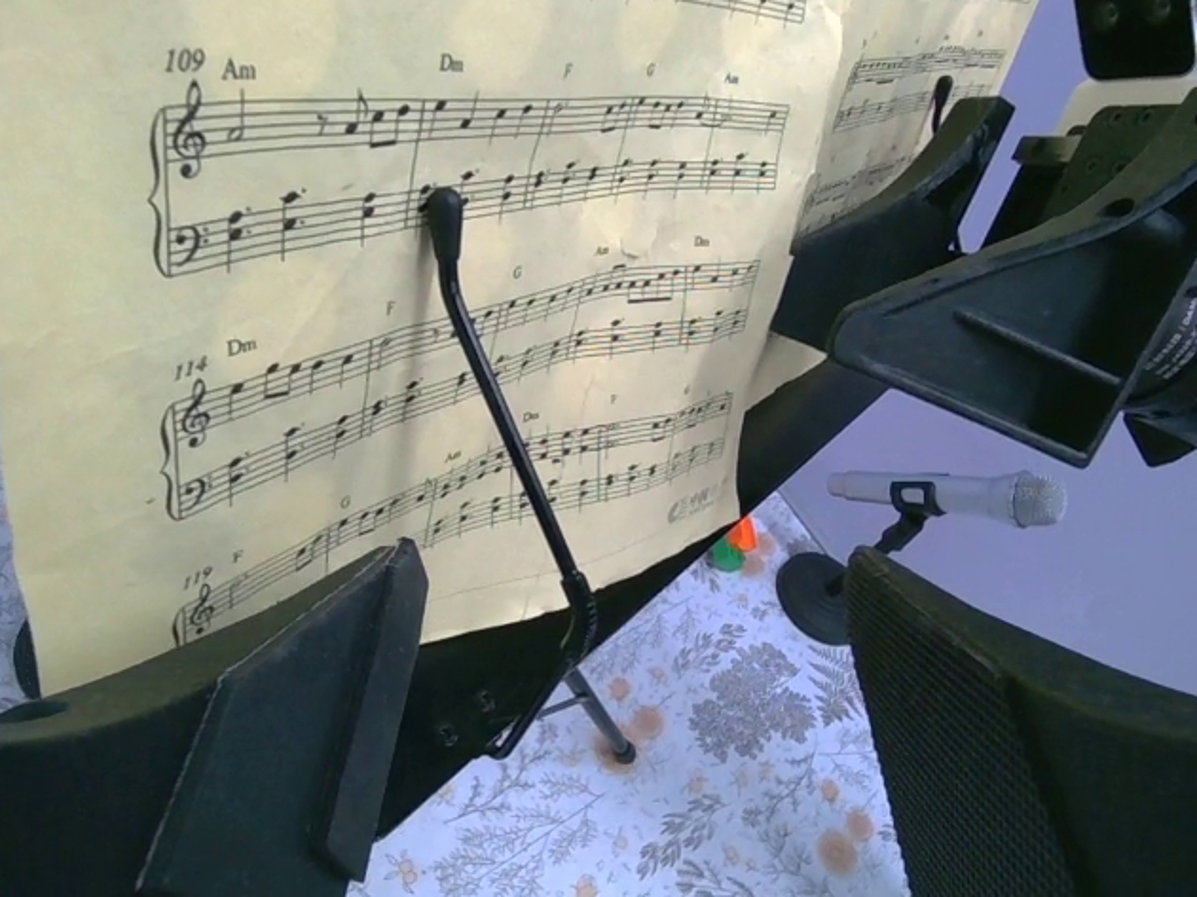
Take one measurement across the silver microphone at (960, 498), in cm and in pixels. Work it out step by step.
Physical size ≈ 20.5 cm
Endpoints: (848, 498), (1065, 498)
Apparent size = 1065 − 848 = 217 px
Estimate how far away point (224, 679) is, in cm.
8.2
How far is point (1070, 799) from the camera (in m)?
0.069
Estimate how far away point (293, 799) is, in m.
0.095
